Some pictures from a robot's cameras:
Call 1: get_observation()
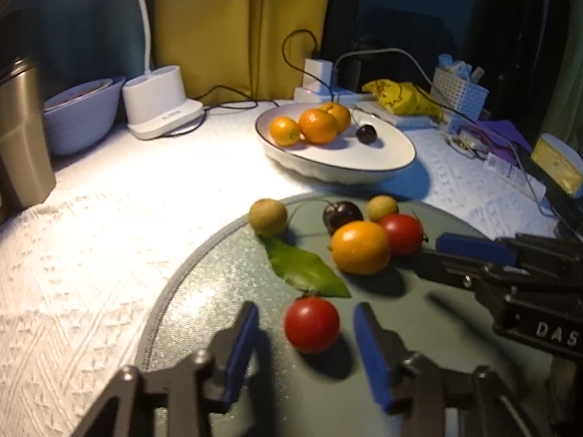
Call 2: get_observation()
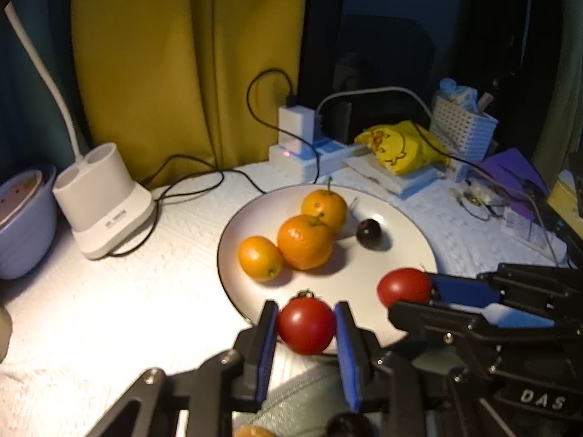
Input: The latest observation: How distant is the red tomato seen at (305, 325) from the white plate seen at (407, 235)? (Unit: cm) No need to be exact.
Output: 16 centimeters.
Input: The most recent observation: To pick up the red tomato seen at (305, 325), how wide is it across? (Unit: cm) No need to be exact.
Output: 3 centimeters.
